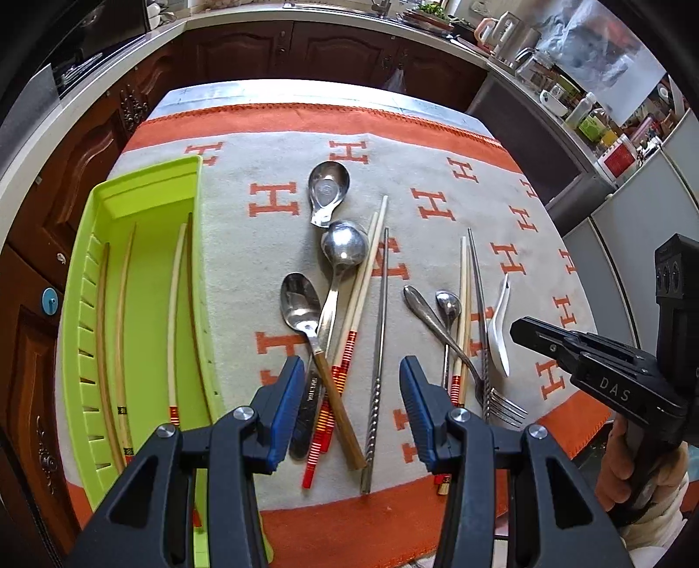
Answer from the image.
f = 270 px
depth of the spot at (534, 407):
20.9 cm.
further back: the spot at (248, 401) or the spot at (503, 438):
The spot at (248, 401).
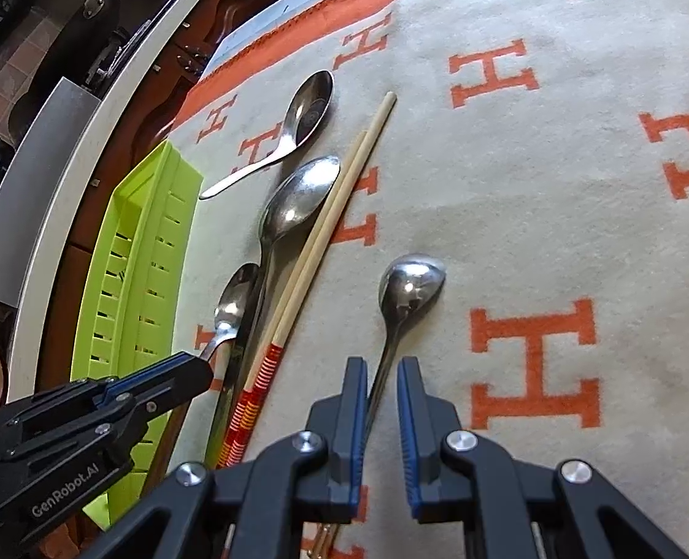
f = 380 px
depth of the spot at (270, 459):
7.4 cm.
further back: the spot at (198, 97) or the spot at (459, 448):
The spot at (198, 97).
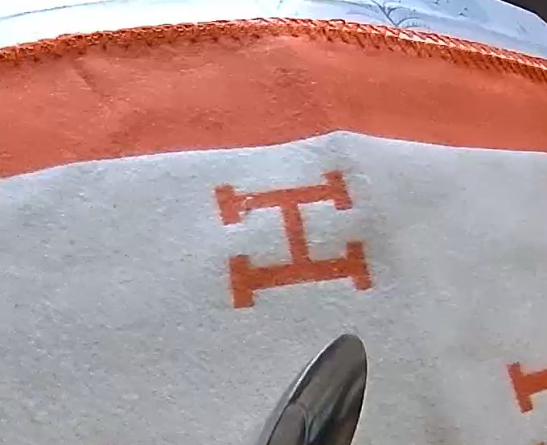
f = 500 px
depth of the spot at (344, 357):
12.8 cm.
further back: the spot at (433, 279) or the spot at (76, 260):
The spot at (433, 279).
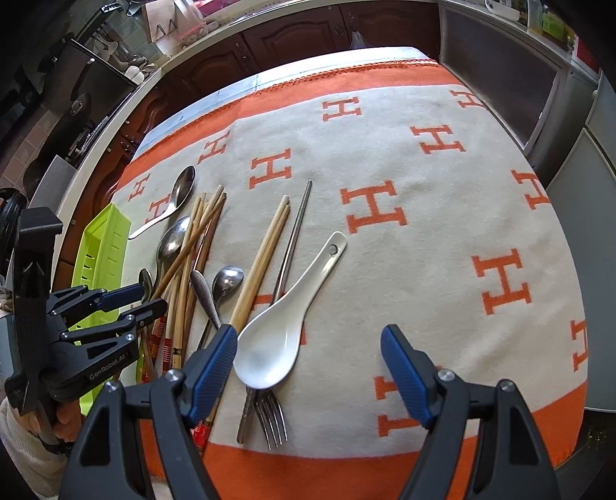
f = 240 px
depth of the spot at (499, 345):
11.5 cm.
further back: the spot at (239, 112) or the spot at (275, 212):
The spot at (239, 112).
